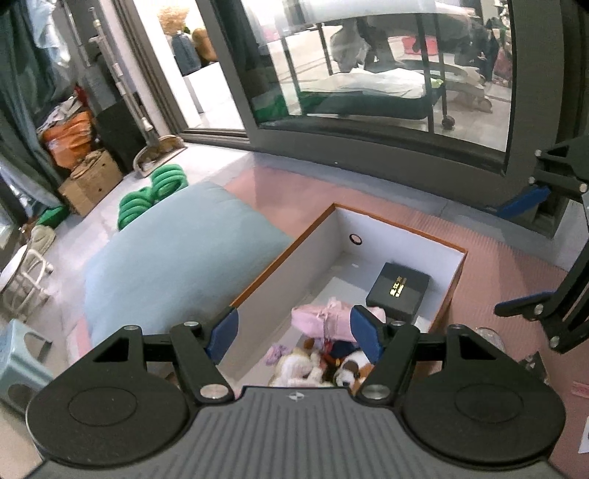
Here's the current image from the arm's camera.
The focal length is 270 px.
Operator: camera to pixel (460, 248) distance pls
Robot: 283 millimeters
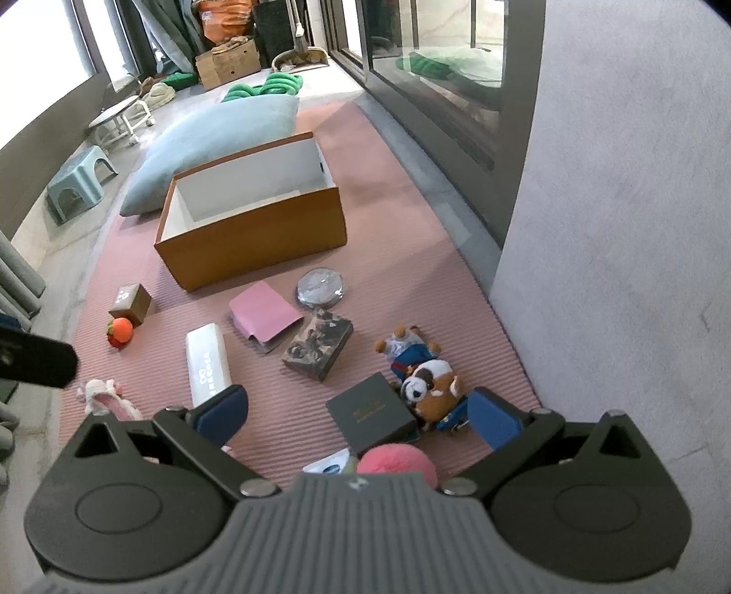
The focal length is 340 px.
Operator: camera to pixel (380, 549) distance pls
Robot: 38 millimeters
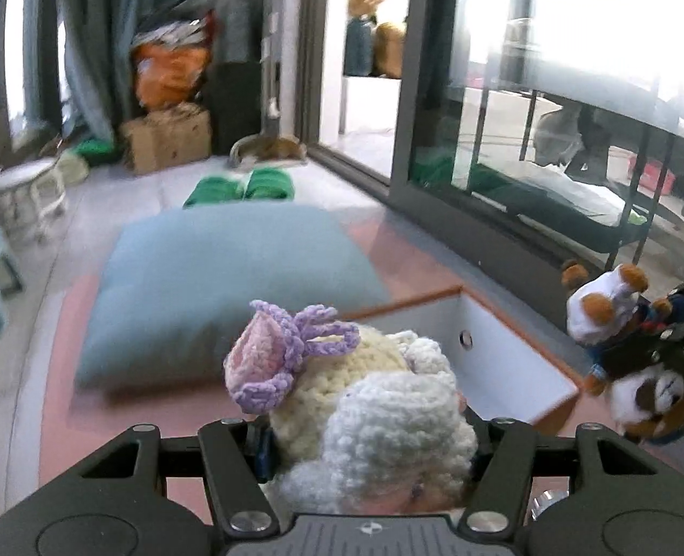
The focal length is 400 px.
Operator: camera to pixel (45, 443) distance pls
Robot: 309 millimeters
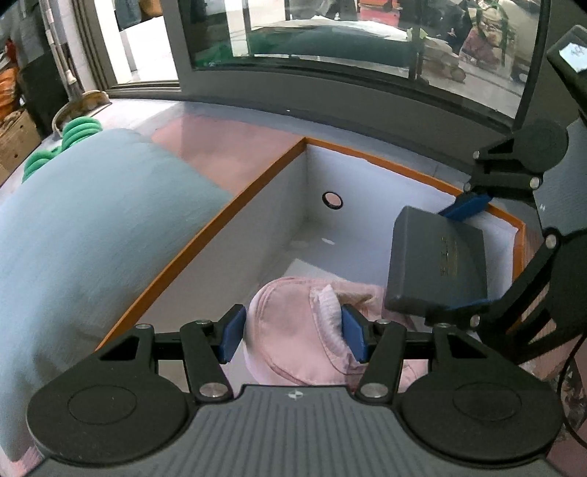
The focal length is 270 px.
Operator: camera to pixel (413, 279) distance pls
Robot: 160 millimeters
